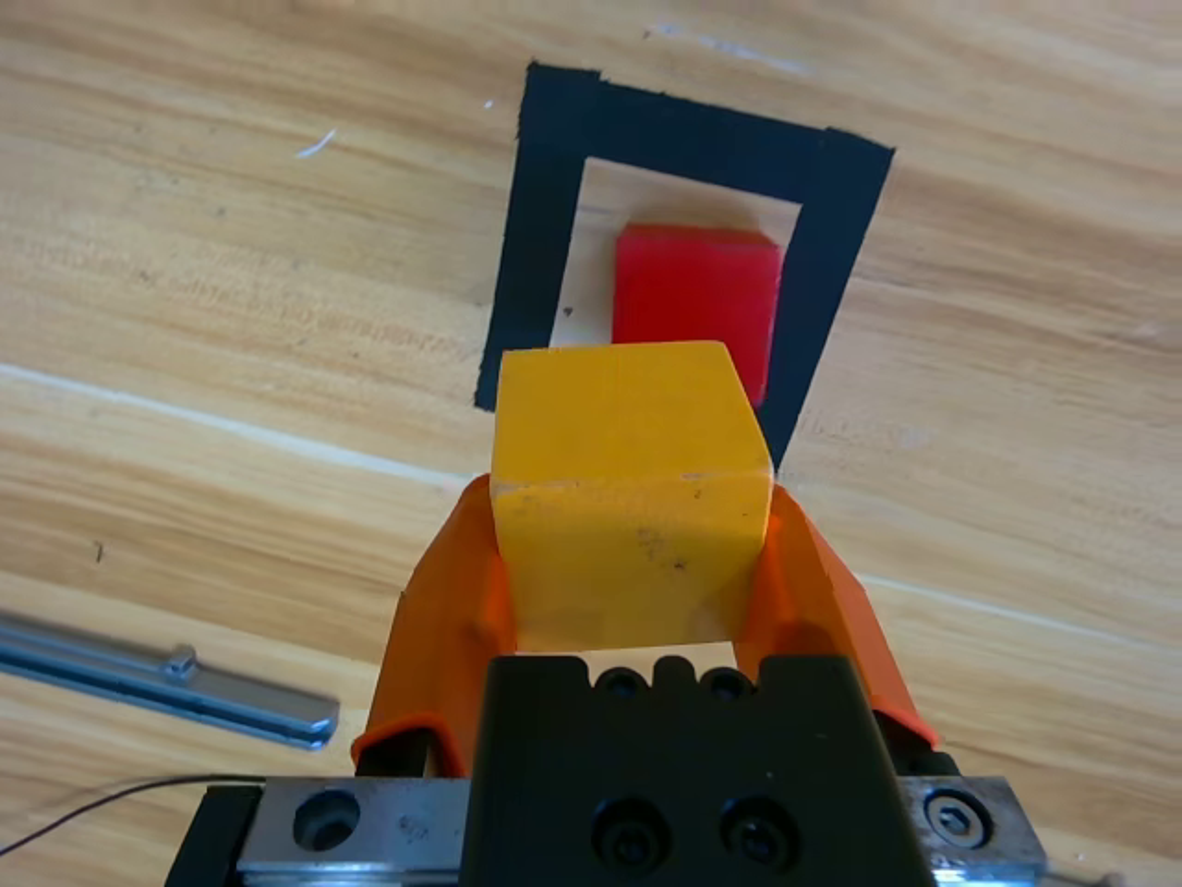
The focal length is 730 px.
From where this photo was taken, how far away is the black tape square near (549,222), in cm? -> 21.3 centimeters.
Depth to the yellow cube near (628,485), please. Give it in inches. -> 4.4 inches.
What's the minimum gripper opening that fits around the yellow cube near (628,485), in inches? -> 1.7 inches.
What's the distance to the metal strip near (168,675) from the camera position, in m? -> 0.289 meters.
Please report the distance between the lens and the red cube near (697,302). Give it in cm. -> 17.7 centimeters.
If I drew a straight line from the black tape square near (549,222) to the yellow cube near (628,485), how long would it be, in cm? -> 12.6 centimeters.
